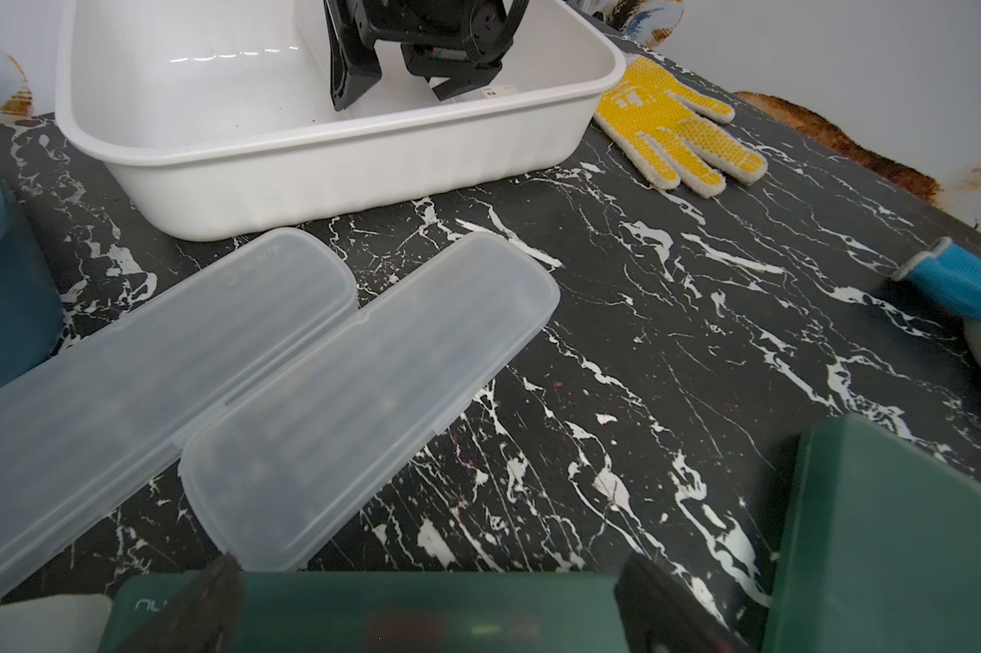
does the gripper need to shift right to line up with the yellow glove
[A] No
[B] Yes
[B] Yes
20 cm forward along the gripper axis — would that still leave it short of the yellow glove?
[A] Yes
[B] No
[A] Yes
